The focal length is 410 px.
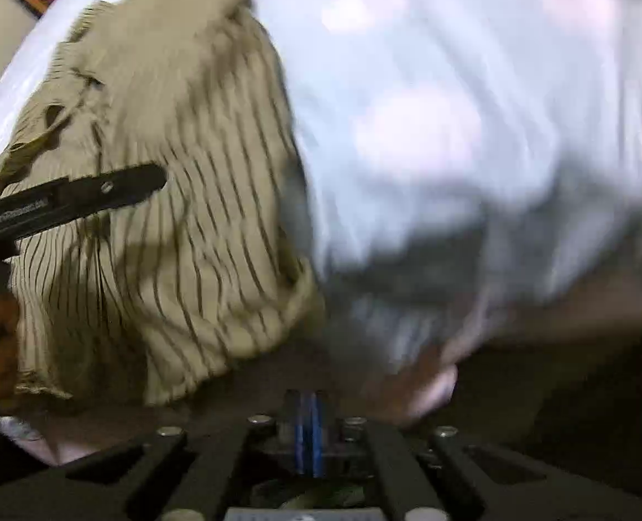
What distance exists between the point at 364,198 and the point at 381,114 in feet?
0.20

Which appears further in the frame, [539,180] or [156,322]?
[156,322]

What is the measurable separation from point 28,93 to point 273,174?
77.2cm

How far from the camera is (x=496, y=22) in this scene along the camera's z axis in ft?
0.79

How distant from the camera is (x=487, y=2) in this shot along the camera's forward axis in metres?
0.25

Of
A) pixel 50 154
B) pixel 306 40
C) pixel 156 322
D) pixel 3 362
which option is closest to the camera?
pixel 3 362

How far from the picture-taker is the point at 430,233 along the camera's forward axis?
0.20 meters

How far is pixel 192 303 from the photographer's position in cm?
23.1

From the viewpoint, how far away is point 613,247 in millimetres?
196

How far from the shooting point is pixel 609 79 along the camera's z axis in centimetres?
19.2

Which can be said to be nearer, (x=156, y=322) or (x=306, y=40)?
(x=156, y=322)

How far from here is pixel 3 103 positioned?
76.6 centimetres

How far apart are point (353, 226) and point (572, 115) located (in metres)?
0.14

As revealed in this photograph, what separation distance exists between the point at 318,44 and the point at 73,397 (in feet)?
1.08

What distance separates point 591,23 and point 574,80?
0.249ft

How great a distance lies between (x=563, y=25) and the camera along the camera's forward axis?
220 millimetres

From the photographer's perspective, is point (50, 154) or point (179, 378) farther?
point (50, 154)

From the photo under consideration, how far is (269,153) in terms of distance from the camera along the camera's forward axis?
0.24m

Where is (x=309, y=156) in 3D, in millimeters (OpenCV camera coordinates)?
(-6, -63, 244)

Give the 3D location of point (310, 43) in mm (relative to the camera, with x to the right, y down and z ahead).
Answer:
(-7, -174, 298)

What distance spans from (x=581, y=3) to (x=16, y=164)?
59.1 centimetres

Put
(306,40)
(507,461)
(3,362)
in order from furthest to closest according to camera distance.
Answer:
(306,40)
(3,362)
(507,461)

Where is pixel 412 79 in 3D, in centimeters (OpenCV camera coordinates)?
(5.9, -11.6, 24.2)
